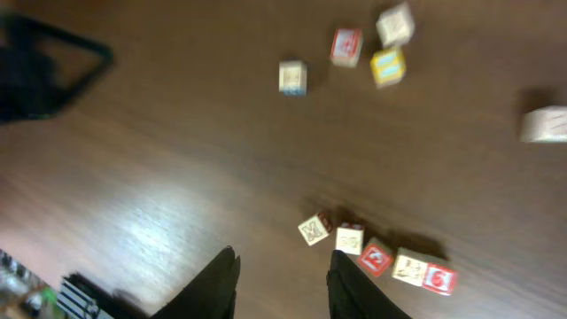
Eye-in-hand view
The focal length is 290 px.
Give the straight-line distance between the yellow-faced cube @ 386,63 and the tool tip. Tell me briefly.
Around 12.0 inches, I'd say.
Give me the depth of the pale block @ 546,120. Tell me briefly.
Estimated at 11.1 inches.
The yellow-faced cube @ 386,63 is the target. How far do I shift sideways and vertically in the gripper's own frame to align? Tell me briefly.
Go 4.8 inches right and 1.3 inches up.
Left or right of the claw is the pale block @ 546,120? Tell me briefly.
Right, that's it.
